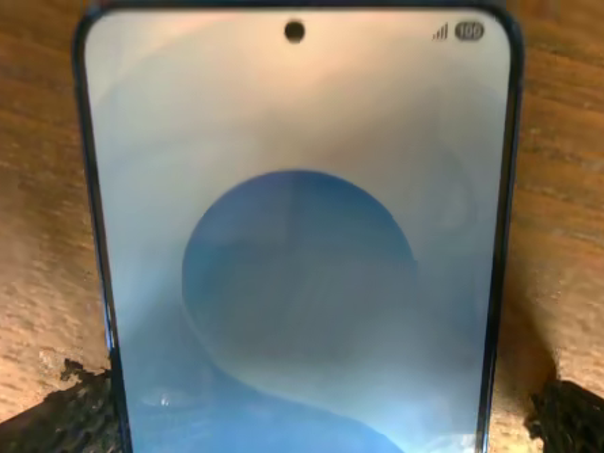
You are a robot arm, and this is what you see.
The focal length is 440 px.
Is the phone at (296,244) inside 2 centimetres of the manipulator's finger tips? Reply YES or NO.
NO
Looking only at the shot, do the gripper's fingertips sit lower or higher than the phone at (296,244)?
lower
